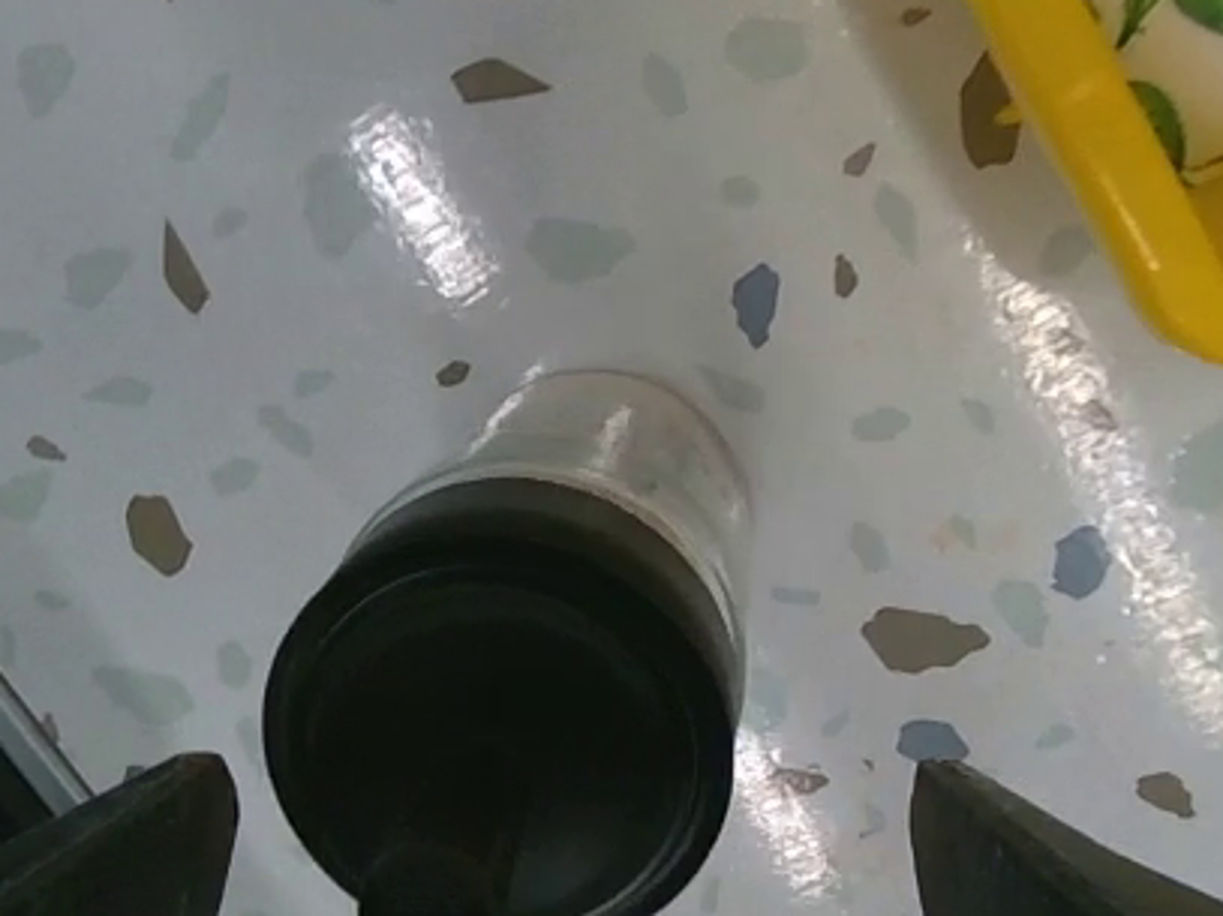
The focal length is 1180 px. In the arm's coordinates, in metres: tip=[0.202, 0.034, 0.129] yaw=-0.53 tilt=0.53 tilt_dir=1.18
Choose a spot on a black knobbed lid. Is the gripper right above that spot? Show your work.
Black knobbed lid: pixel (503, 704)
Going straight down, the gripper lands at: (567, 788)
Error right in the picture ≈ -0.008 m
Error up in the picture ≈ 0.013 m
Picture right, in the arm's axes = (cos(yaw), sin(yaw)) = (cos(-0.53), sin(-0.53)) = (0.863, -0.506)
Picture up, in the arm's axes = (-sin(yaw), cos(yaw)) = (0.506, 0.863)
Move = error right · picture right + error up · picture up = -0.008 · (0.863, -0.506) + 0.013 · (0.506, 0.863) = (0.000, 0.015) m
Goal = tip + move = (0.202, 0.034) + (0.000, 0.015) = (0.202, 0.049) m
Distance to move = √(0.000² + 0.015²) = 0.015 m
Lined up (within 0.02 m)? 0.015 < 0.02, so yes
